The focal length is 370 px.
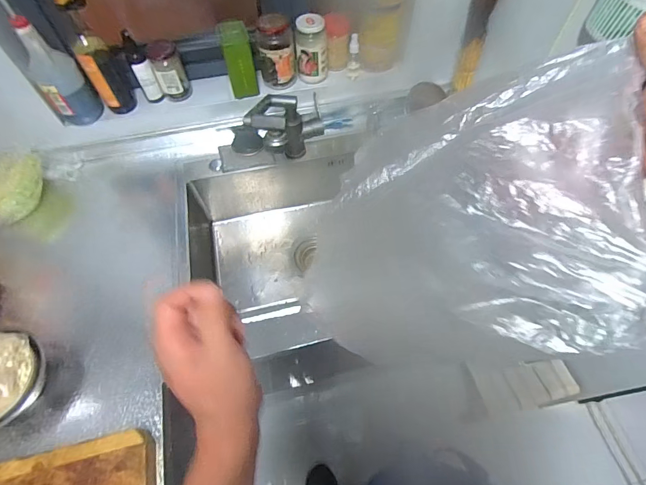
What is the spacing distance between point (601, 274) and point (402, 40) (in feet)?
2.66

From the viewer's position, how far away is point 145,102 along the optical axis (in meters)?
0.87

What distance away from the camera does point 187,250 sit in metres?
0.80

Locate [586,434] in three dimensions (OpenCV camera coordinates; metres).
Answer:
(0.970, 0.705, 1.344)

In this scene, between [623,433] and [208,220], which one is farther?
[623,433]

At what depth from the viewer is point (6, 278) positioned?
2.953 ft

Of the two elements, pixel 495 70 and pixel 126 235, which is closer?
pixel 495 70

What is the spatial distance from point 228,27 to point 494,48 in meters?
0.61

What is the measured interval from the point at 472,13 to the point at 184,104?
689 millimetres

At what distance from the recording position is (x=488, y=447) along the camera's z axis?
150.9 centimetres

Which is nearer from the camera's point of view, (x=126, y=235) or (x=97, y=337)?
(x=97, y=337)

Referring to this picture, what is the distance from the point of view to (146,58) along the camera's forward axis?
79.7 cm

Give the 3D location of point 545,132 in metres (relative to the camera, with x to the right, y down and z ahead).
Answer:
(0.157, -0.079, 0.254)

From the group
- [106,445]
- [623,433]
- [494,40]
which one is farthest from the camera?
[623,433]

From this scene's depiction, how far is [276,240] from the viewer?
1.01m

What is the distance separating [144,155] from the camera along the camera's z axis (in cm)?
93.4

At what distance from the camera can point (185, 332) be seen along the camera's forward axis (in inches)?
11.85

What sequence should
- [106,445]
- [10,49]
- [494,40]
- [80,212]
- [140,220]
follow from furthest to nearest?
[140,220], [80,212], [494,40], [10,49], [106,445]

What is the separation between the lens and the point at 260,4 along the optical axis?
2.746 ft

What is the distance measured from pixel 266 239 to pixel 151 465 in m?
0.56

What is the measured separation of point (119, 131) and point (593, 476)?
1.87 metres

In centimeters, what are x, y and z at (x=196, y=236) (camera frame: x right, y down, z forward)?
(-29.1, -1.5, 85.5)

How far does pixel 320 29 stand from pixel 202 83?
31.5 cm
